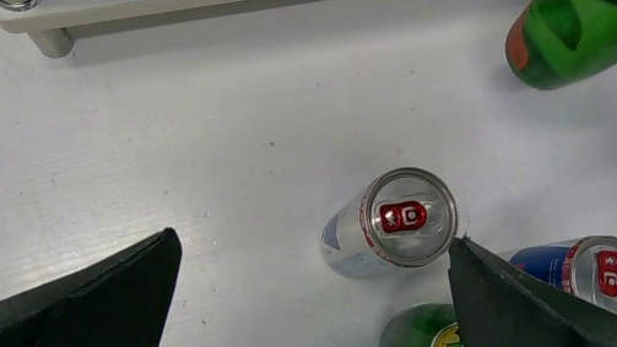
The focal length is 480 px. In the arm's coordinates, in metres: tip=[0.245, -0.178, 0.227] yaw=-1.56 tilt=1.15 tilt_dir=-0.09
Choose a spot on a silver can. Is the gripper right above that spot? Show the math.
Silver can: pixel (401, 217)
Spot straight below the gripper: (261, 286)
Offset right in the image ~ 0.060 m
Offset up in the image ~ 0.028 m
Image right, in the arm's axes = (cos(yaw), sin(yaw)) = (cos(-1.56), sin(-1.56)) = (0.011, -1.000)
Image up, in the arm's axes = (-sin(yaw), cos(yaw)) = (1.000, 0.011)
Move = offset right * image right + offset up * image up = 0.060 * (0.011, -1.000) + 0.028 * (1.000, 0.011) = (0.029, -0.060) m
Goal = tip + move = (0.245, -0.178) + (0.029, -0.060) = (0.274, -0.238) m
Distance to move = sqrt(0.029**2 + (-0.060)**2) = 0.067 m
Lined up (within 0.02 m)? 0.067 >= 0.02, so no
